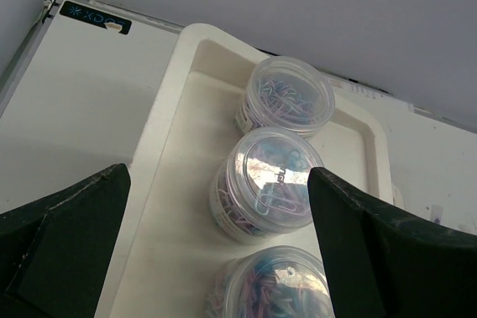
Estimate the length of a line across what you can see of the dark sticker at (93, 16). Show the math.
Actual span ≈ 11.1 cm
Opposite edges: (62, 6), (129, 28)
Span in pixels = √((129 − 62)² + (28 − 6)²) = 71 px
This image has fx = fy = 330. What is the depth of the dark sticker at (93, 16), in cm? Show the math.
Depth = focal length × actual span / span in pixels = 330 × 11.1 / 71 = 51.6 cm
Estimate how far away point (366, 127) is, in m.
0.28
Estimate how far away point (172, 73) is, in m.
0.21
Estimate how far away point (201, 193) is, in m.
0.21
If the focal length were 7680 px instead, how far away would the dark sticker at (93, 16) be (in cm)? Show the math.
Depth = focal length × actual span / span in pixels = 7680 × 11.1 / 71 = 1200.7 cm
